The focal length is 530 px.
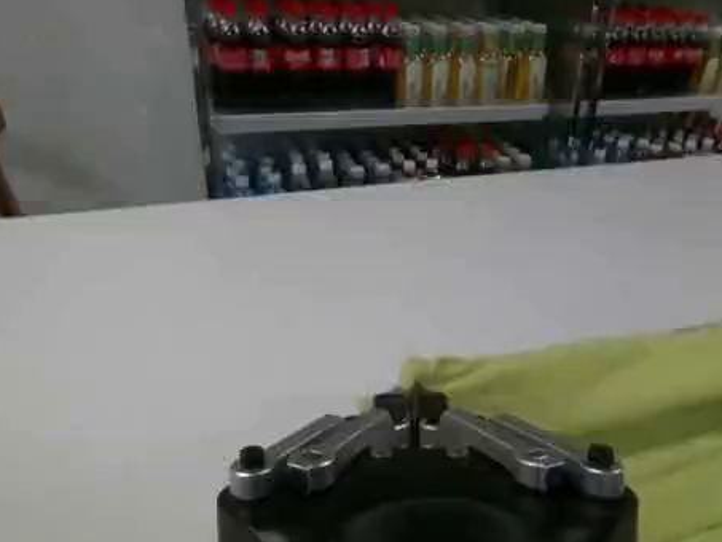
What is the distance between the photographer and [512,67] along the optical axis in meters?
1.38

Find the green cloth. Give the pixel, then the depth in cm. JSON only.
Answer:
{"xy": [695, 402], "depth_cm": 25.2}

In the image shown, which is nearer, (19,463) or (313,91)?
(19,463)

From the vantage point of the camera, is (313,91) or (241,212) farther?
(313,91)

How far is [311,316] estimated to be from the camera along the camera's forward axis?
14.29 inches

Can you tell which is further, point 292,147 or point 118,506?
point 292,147

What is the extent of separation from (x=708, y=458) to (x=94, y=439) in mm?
300

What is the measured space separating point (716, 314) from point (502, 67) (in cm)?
115.5

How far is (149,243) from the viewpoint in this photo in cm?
46.3

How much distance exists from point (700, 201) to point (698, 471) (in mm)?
439

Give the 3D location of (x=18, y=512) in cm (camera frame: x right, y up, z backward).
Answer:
(-14.6, -10.3, -22.6)

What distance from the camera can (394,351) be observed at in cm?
32.7

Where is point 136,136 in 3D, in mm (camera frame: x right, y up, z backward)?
(-719, 431, -1702)

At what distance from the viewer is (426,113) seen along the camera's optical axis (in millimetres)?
1316

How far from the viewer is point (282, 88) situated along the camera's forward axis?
124.8 cm

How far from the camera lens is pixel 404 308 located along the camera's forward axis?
0.37 metres

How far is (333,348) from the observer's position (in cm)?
33.1

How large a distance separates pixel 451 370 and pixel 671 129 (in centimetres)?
193.1
